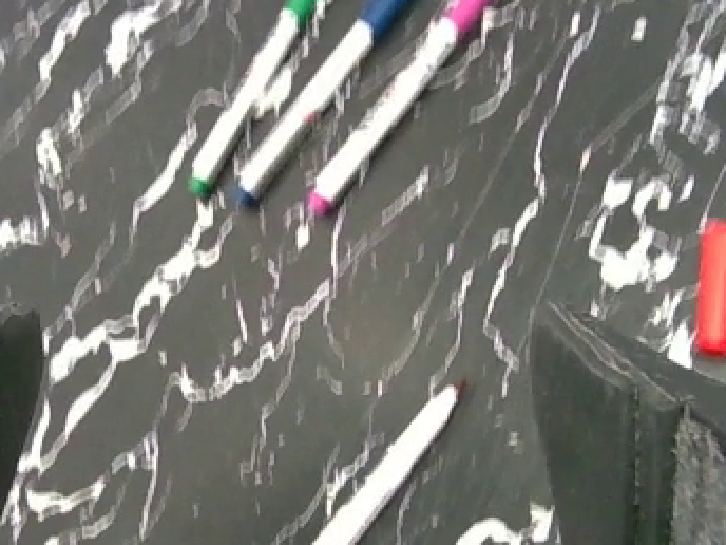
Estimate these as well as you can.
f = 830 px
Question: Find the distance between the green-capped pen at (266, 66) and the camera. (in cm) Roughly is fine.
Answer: The depth is 40 cm.

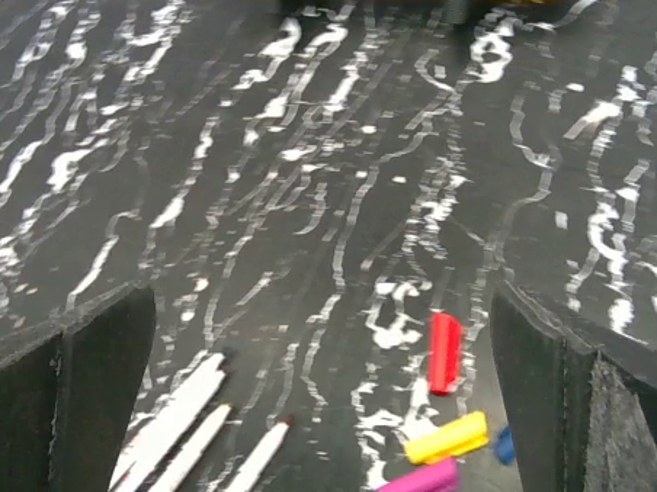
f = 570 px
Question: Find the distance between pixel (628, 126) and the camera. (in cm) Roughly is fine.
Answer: The depth is 33 cm.

